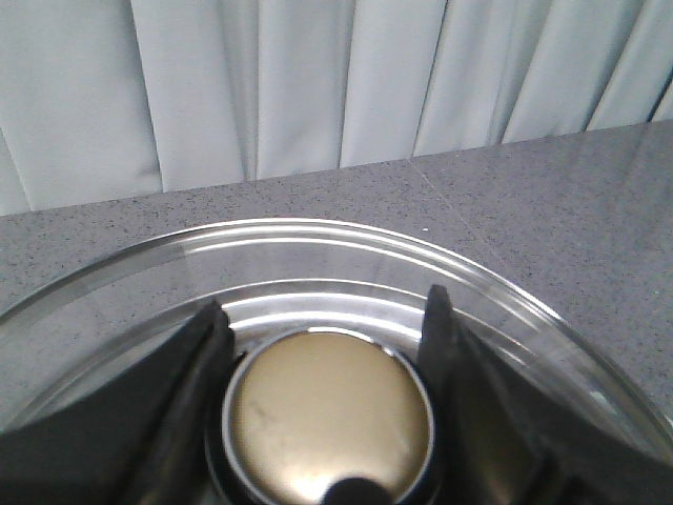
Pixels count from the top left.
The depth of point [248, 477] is 3.3 inches.
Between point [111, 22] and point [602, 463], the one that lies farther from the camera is point [111, 22].
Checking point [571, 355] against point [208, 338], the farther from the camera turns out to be point [571, 355].
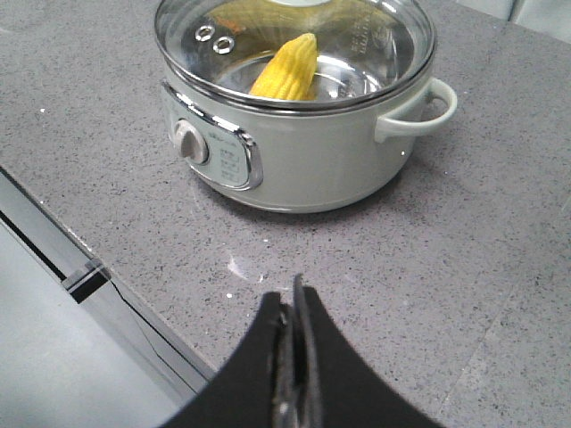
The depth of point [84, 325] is 43.5 inches.
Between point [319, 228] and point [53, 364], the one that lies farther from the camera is point [53, 364].
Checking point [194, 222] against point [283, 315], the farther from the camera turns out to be point [194, 222].
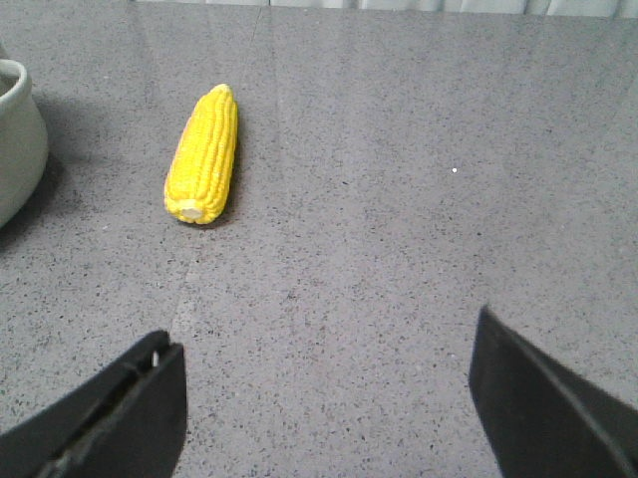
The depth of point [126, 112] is 20.7 inches.
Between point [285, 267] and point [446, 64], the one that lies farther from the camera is point [446, 64].
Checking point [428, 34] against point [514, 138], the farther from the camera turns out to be point [428, 34].
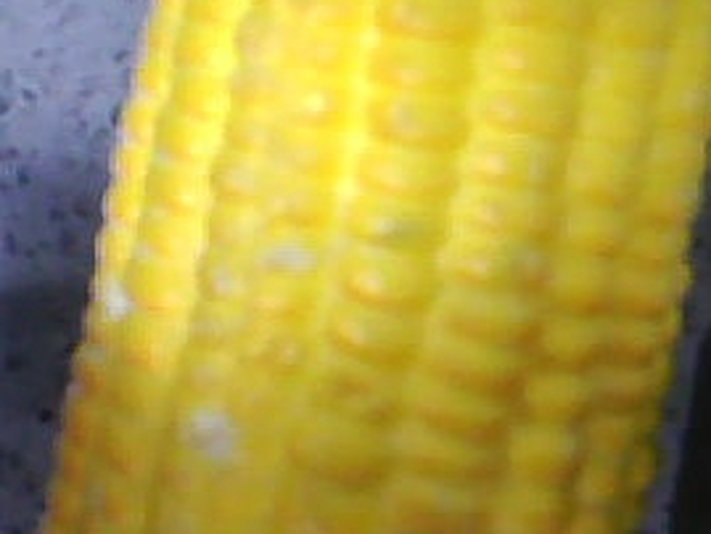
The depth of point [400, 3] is 3.8 inches.
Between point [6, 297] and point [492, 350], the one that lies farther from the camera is point [6, 297].
